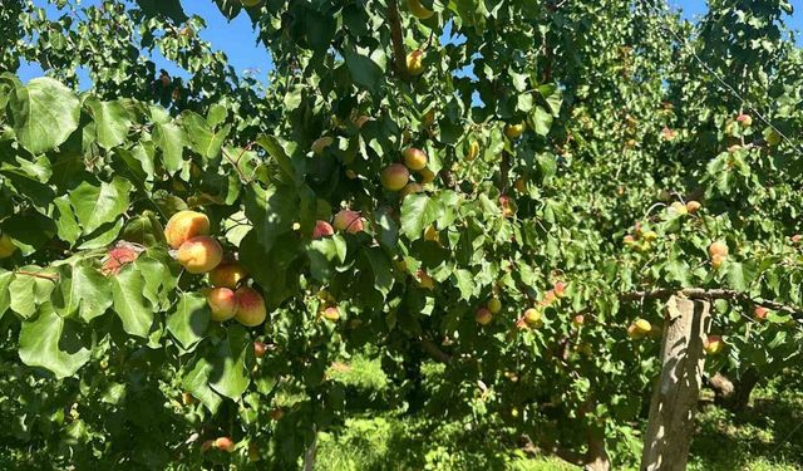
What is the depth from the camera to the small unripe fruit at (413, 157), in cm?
155.2
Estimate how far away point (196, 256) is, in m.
1.033
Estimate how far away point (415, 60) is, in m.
1.641
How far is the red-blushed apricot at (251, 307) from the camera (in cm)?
112.5
